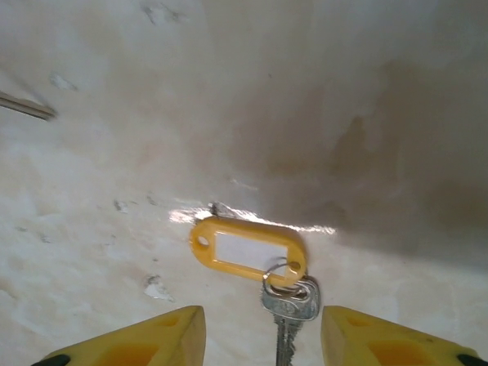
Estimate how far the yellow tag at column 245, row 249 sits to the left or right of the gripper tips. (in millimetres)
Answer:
left by 7 millimeters
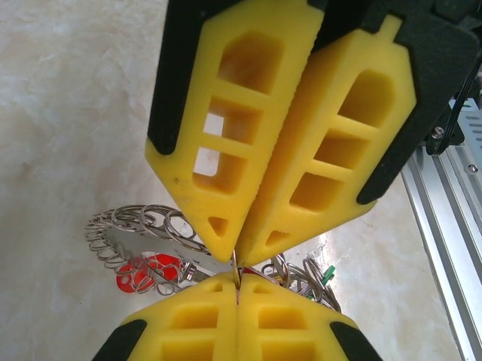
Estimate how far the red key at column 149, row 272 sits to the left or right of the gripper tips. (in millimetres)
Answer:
left by 65 millimeters
